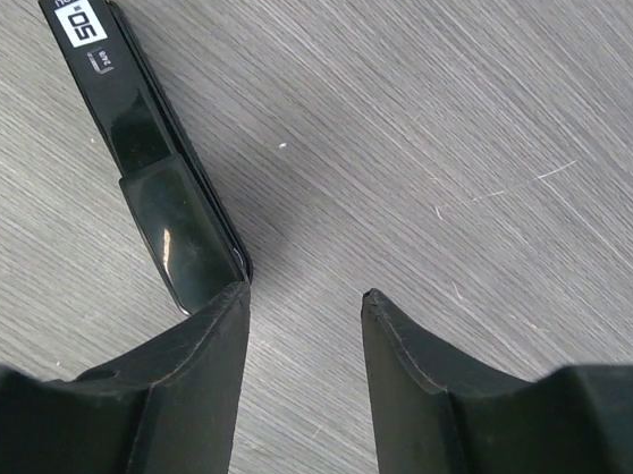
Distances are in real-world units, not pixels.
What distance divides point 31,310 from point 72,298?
1.9 cm

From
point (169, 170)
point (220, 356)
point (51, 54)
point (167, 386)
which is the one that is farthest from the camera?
point (51, 54)

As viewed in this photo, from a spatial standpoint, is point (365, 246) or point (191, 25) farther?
point (365, 246)

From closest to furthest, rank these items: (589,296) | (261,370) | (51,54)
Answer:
(51,54)
(261,370)
(589,296)

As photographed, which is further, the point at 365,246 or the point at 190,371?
the point at 365,246

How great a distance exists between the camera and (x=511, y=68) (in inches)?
9.95

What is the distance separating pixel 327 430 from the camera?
0.830 ft

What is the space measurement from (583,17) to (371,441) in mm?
278

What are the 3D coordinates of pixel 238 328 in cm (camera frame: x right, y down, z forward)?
(-2.2, 2.5, 12.2)

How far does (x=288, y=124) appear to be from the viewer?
0.752 ft

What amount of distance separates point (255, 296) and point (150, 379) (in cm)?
16.4

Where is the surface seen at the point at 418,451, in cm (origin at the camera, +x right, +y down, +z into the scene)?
(1.6, 3.4, 7.0)

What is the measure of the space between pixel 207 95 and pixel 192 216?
8.2 cm

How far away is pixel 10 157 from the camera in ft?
0.667

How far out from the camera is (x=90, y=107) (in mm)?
168

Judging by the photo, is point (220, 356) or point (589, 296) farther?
point (589, 296)

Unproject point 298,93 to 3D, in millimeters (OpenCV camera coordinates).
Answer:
(-9, -74, 229)

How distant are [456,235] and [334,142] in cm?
8.9

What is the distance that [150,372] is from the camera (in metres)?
0.075

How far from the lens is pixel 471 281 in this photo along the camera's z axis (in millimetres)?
262

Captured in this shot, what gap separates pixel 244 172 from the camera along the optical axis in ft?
0.745

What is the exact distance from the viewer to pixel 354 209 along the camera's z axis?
242 mm

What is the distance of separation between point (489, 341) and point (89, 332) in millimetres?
225
